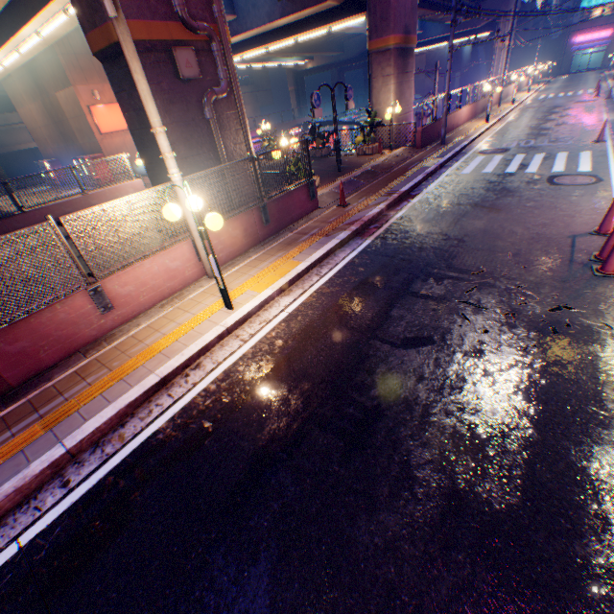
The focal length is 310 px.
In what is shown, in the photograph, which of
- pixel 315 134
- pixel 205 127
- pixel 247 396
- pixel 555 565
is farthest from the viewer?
pixel 315 134

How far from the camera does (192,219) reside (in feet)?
21.6

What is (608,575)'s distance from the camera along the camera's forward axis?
2.43 metres

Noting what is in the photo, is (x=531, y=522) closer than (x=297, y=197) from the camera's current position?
Yes

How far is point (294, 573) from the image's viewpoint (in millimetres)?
2732

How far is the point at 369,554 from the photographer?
276 centimetres

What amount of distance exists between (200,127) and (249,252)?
11.6 feet

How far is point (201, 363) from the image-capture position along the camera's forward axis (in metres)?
5.23

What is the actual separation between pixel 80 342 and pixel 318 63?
56.6 meters

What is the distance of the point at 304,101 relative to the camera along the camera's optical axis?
54.0 metres

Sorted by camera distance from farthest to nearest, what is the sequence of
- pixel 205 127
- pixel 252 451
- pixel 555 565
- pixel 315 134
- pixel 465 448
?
pixel 315 134 → pixel 205 127 → pixel 252 451 → pixel 465 448 → pixel 555 565

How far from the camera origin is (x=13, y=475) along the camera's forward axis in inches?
148

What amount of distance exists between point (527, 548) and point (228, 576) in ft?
8.62

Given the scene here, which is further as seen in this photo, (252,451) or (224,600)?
(252,451)

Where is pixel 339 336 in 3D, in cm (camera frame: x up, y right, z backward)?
(-51, 56, -530)

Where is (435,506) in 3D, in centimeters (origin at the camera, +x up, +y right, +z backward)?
(-194, 125, -300)

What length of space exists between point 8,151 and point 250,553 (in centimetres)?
4985

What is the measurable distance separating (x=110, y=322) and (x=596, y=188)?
13.3 meters

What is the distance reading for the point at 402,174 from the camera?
1308cm

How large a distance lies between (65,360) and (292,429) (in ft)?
14.6

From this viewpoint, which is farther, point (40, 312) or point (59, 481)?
point (40, 312)

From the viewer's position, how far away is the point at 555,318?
16.0 ft

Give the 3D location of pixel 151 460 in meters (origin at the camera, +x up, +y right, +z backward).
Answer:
(-1.93, -1.97, -3.88)
